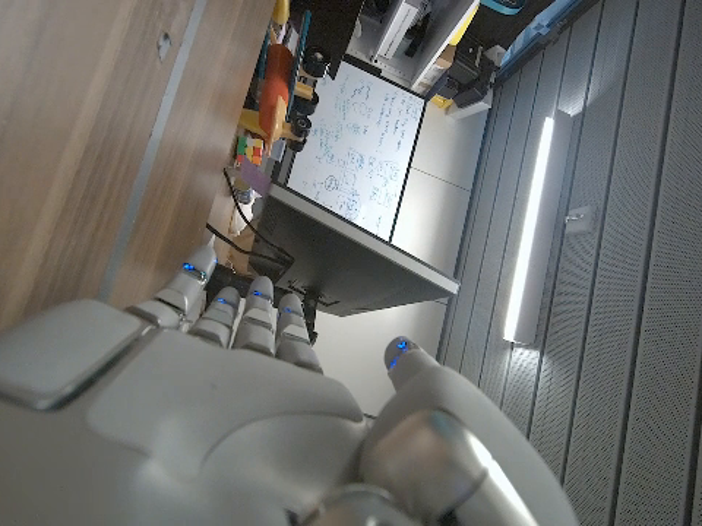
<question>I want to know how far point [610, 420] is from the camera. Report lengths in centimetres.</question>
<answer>138.6 centimetres</answer>
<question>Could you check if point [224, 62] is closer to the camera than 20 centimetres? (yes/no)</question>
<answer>no</answer>
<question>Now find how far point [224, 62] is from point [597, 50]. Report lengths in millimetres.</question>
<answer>2409 millimetres</answer>
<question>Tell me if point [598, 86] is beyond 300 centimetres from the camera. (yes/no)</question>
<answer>no</answer>
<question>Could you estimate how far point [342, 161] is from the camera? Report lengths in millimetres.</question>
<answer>2178 millimetres</answer>
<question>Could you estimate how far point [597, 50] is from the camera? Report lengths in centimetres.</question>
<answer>199.5 centimetres</answer>
